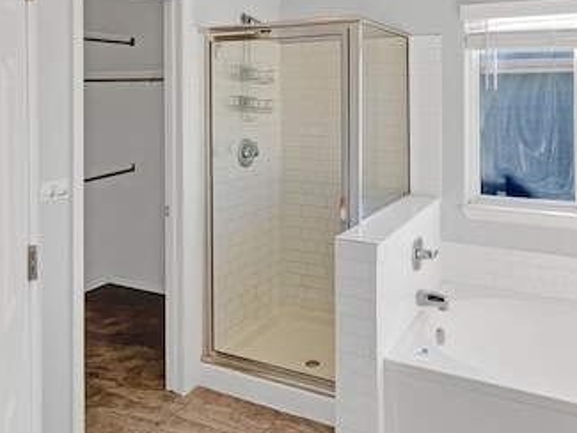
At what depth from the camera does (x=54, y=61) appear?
2.21m

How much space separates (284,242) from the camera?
3.67 meters

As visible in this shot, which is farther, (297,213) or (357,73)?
(297,213)

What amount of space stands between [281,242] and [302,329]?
559 millimetres

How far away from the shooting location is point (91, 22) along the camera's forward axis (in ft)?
14.6

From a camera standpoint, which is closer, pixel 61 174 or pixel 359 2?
pixel 61 174

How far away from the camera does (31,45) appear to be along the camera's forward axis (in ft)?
5.64

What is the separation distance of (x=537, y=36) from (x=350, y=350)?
77.4 inches

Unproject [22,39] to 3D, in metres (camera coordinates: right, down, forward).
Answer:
(-0.78, -0.52, 1.63)

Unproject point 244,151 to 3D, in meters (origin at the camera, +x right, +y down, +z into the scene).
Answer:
(-0.26, -0.39, 3.36)

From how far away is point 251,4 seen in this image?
3.44m

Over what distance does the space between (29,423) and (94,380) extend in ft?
5.10

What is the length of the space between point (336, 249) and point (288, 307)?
4.39ft

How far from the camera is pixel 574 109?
3086 mm

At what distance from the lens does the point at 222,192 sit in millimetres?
3268

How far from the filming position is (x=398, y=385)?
2499 millimetres

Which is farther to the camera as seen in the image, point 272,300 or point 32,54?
point 272,300

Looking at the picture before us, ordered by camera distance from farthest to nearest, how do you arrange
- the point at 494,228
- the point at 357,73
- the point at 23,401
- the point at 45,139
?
the point at 494,228 → the point at 357,73 → the point at 45,139 → the point at 23,401

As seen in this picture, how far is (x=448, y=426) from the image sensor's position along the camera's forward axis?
2.41m

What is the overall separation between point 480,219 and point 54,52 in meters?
2.44

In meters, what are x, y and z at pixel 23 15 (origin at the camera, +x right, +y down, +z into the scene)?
(-0.79, -0.60, 1.64)

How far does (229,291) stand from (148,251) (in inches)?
62.2

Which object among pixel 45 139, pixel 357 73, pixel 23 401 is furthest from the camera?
pixel 357 73
